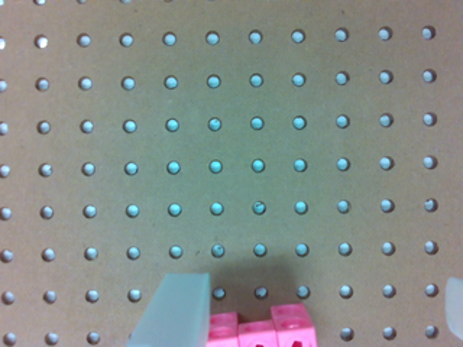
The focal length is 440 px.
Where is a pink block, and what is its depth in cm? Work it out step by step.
Position in the image: (264, 330)
Endpoints: (239, 333), (275, 333)
Apparent size = 275 - 239 = 36 px
True size ~ 1.9 cm
Depth = focal length * true size / apparent size = 440 * 1.9 / 36 = 23.2 cm
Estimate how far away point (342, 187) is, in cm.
26.3
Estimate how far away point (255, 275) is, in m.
0.27
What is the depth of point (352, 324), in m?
0.27
